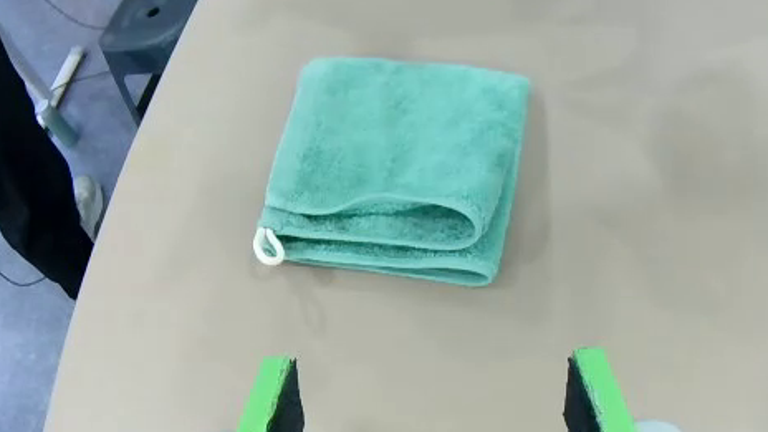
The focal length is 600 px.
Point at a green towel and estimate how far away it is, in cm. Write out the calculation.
Location: (393, 177)
Edge pixels: (278, 149), (516, 183)
Span in the image = √((516 - 278)² + (183 - 149)²) = 240 px
Real span ≈ 17.7 cm
Distance from the camera = focal length × real span / span in the image = 600 × 17.7 / 240 = 44.2 cm
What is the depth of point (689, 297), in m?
0.376
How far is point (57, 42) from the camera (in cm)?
198.3
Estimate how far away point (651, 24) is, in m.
0.501
